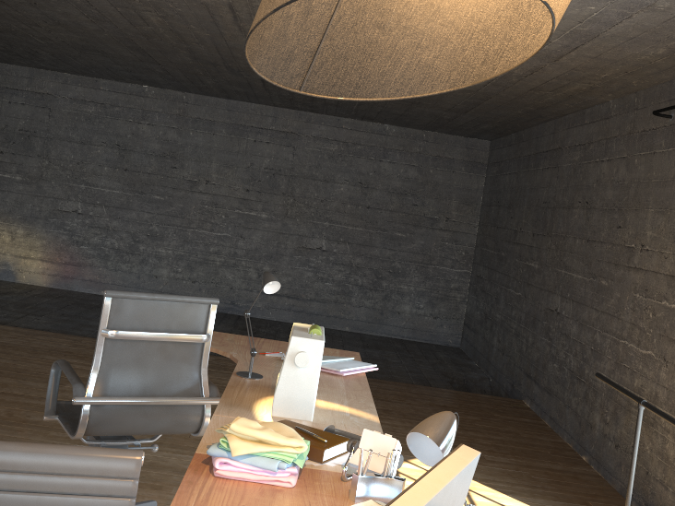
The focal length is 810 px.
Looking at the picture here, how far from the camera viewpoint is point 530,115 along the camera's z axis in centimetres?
733

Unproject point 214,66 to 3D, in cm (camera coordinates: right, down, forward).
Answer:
(-113, -170, 736)

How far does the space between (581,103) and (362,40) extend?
5433 mm

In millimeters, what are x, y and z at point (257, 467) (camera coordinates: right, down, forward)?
(-195, 523, 2065)

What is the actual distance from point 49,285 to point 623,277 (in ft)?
23.4

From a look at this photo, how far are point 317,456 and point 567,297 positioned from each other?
4472 mm

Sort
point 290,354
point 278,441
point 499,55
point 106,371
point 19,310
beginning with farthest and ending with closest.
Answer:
point 19,310, point 106,371, point 290,354, point 278,441, point 499,55

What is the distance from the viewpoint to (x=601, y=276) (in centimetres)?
568

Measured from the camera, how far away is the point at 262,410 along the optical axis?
274 centimetres

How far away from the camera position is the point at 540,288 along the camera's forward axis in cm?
710

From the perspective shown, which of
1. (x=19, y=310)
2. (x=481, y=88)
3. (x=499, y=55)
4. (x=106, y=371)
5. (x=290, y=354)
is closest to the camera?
(x=499, y=55)

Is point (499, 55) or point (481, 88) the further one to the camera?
point (481, 88)

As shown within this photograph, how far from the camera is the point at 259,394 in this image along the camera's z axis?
2956 millimetres

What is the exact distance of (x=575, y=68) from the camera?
4997mm

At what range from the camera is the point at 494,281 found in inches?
348

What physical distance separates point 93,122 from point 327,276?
3.43 meters

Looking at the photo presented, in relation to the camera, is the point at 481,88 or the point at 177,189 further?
the point at 177,189

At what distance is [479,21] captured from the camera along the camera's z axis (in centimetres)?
119

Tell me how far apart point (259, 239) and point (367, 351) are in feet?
6.88

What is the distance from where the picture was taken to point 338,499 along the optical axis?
2.05 meters

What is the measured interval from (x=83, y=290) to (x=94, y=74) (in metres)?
2.62

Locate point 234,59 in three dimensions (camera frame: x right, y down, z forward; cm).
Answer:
(-87, -163, 675)

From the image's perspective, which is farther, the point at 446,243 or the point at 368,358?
the point at 446,243
